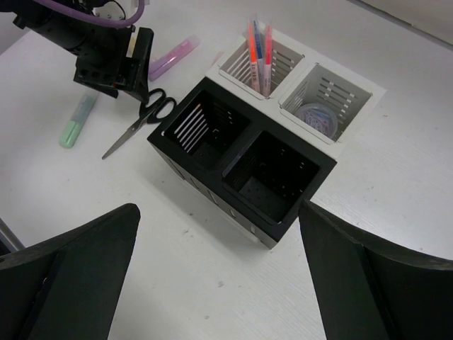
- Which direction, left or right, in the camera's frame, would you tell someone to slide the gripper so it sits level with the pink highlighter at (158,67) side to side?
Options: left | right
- left
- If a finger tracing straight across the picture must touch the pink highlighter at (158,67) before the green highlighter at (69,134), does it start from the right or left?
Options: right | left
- right
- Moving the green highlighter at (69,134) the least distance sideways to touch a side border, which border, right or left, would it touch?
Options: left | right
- left
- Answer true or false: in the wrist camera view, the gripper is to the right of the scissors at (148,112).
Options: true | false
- true
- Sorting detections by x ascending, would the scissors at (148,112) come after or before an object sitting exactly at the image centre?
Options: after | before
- before
